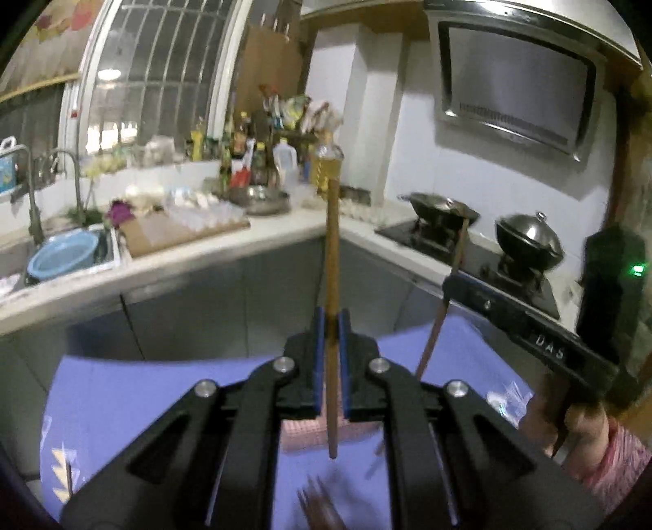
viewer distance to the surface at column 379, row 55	101.9 cm
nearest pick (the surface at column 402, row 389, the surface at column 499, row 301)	the surface at column 402, row 389
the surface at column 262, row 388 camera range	6.2 cm
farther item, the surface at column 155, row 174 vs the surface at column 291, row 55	the surface at column 291, row 55
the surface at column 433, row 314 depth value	77.6 cm
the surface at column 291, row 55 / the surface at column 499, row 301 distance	157.9 cm
